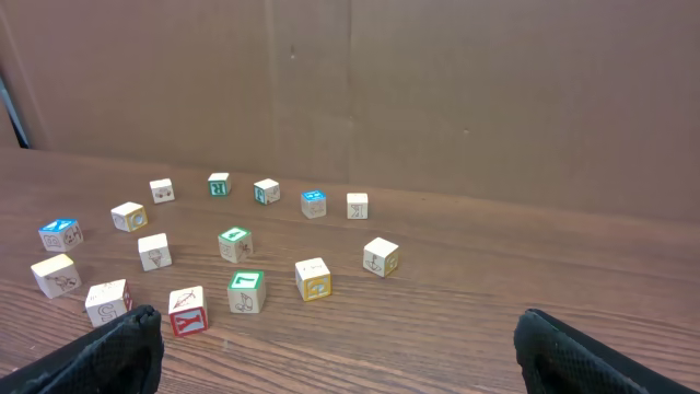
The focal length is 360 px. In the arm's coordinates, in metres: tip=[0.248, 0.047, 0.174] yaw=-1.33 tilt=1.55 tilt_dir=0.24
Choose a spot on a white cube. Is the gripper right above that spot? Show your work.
White cube: pixel (55, 271)
Spot straight below the gripper: below the image
Offset right in the image ≈ -0.305 m
Offset up in the image ≈ 0.222 m
Image right, in the arm's axes = (cos(yaw), sin(yaw)) = (cos(-1.33), sin(-1.33)) = (0.238, -0.971)
Image up, in the arm's axes = (-sin(yaw), cos(yaw)) = (0.971, 0.238)
Move = offset right × image right + offset up × image up = -0.305 × (0.238, -0.971) + 0.222 × (0.971, 0.238) = (0.143, 0.349) m
Target = tip + move = (0.248, 0.047) + (0.143, 0.349) = (0.391, 0.396) m
Distance to move = √(0.143² + 0.349²) = 0.377 m
Lined up (within 0.02 m)? 0.377 ≥ 0.02, so no
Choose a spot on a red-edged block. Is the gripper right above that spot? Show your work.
Red-edged block: pixel (188, 319)
Spot straight below the gripper: below the image
Offset right in the image ≈ -0.143 m
Offset up in the image ≈ 0.168 m
Image right, in the arm's axes = (cos(yaw), sin(yaw)) = (cos(-1.33), sin(-1.33)) = (0.238, -0.971)
Image up, in the arm's axes = (-sin(yaw), cos(yaw)) = (0.971, 0.238)
Move = offset right × image right + offset up × image up = -0.143 × (0.238, -0.971) + 0.168 × (0.971, 0.238) = (0.129, 0.179) m
Target = tip + move = (0.248, 0.047) + (0.129, 0.179) = (0.377, 0.226) m
Distance to move = √(0.129² + 0.179²) = 0.221 m
Lined up (within 0.02 m)? 0.221 ≥ 0.02, so no
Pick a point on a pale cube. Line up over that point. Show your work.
Pale cube: pixel (246, 286)
Spot straight below the gripper: below the image
Offset right in the image ≈ -0.097 m
Offset up in the image ≈ 0.201 m
Image right, in the arm's axes = (cos(yaw), sin(yaw)) = (cos(-1.33), sin(-1.33)) = (0.238, -0.971)
Image up, in the arm's axes = (-sin(yaw), cos(yaw)) = (0.971, 0.238)
Move = offset right × image right + offset up × image up = -0.097 × (0.238, -0.971) + 0.201 × (0.971, 0.238) = (0.172, 0.142) m
Target = tip + move = (0.248, 0.047) + (0.172, 0.142) = (0.420, 0.189) m
Distance to move = √(0.172² + 0.142²) = 0.223 m
Lined up to begin with (within 0.02 m)? 0.223 ≥ 0.02, so no
